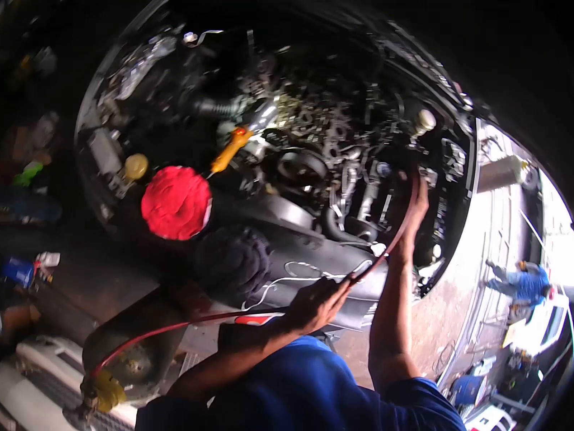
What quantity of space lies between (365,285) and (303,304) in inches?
13.13

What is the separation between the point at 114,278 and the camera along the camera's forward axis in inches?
46.30

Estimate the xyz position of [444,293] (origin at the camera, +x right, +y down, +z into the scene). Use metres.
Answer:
(1.935, 0.907, 2.052)

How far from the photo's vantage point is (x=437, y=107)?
671 mm

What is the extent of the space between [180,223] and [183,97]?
0.353 meters

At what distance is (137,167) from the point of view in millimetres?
498

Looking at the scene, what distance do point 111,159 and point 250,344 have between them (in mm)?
633

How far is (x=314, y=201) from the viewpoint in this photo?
2.548 ft

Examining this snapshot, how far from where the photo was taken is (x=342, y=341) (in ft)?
5.419

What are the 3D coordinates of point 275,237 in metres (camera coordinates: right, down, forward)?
(-0.030, 0.057, 0.578)

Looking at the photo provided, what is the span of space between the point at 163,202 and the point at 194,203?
0.088 m

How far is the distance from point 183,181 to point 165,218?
0.364 ft

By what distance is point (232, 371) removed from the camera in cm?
30.9

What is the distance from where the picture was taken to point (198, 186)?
0.510 m

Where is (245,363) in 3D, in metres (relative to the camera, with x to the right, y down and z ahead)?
(-0.067, 0.266, 0.330)

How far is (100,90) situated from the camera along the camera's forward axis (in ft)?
1.460

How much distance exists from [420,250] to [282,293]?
551mm

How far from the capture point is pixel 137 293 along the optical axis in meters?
1.204
